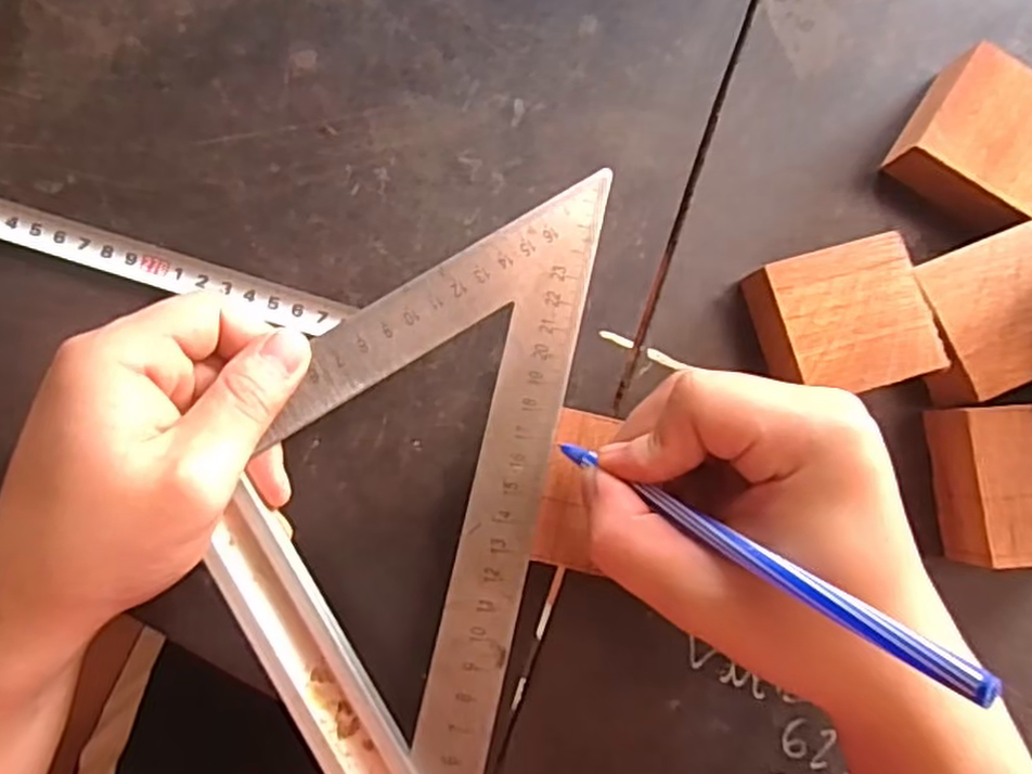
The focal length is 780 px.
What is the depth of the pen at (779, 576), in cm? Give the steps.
Edge pixels: (562, 454), (1001, 699)
Actual span across the view ≈ 14.0 cm
Span in pixels = √((1001 − 562)² + (699 − 454)²) = 503 px
Distance = focal length × actual span ÷ span in pixels = 780 × 14.0 ÷ 503 = 21.7 cm
